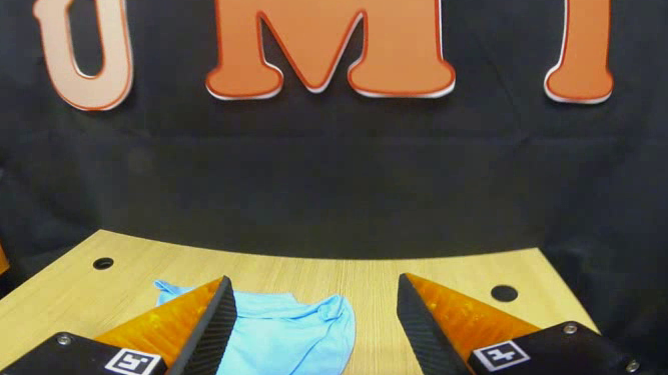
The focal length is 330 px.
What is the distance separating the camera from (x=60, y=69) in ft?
1.368

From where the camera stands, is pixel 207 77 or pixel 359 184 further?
pixel 359 184

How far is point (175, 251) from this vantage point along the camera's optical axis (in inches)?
25.16

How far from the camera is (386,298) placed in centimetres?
52.1

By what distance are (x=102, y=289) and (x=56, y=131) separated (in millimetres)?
394

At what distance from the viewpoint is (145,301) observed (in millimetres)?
469

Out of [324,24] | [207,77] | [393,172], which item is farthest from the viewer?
[393,172]

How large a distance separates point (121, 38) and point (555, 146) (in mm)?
760

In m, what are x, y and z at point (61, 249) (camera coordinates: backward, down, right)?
(-0.596, 0.219, -0.691)

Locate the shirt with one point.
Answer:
(289, 357)

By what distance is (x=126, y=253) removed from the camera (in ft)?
1.982

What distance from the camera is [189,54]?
15.90 inches

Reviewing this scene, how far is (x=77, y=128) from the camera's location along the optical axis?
0.491m

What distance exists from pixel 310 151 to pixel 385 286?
0.305 meters

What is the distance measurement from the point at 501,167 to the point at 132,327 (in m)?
0.528

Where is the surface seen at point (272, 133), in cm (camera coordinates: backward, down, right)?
(-47.0, -9.2, -9.2)

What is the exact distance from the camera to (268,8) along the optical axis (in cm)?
36.3
